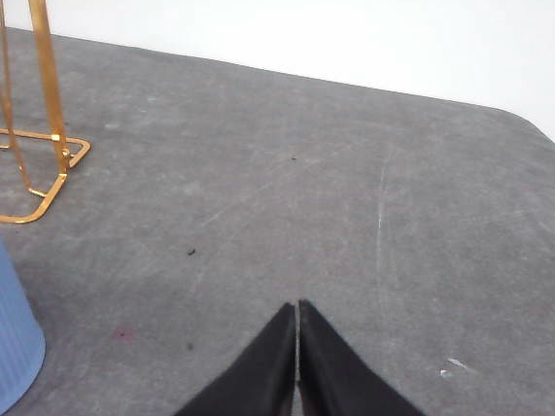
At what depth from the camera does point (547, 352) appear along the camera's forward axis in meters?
0.278

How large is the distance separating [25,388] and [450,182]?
407 mm

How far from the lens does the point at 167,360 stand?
237 millimetres

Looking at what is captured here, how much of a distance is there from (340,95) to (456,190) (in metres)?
0.267

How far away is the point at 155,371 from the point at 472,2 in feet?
2.116

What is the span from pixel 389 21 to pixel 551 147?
29.1 centimetres

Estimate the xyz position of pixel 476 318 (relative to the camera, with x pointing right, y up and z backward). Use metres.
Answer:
(0.136, -0.075, -0.295)

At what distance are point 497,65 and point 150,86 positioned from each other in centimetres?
51.3

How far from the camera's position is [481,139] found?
58.3 cm

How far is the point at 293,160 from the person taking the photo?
0.449m

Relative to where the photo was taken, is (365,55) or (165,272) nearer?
(165,272)

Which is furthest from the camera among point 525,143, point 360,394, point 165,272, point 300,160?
point 525,143

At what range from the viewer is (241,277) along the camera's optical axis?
29.6cm

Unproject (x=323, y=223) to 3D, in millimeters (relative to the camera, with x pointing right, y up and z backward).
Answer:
(38, -13, -363)

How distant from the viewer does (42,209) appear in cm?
32.4

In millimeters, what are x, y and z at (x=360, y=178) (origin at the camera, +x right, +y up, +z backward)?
(83, 30, -439)

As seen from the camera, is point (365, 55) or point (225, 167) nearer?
point (225, 167)

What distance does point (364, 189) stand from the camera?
1.387ft

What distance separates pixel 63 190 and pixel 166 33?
0.406m

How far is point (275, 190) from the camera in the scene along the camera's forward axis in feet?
1.299

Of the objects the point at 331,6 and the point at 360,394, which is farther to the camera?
the point at 331,6

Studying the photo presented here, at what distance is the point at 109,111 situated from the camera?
483mm

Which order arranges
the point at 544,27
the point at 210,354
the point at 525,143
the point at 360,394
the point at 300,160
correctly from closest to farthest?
the point at 360,394
the point at 210,354
the point at 300,160
the point at 525,143
the point at 544,27
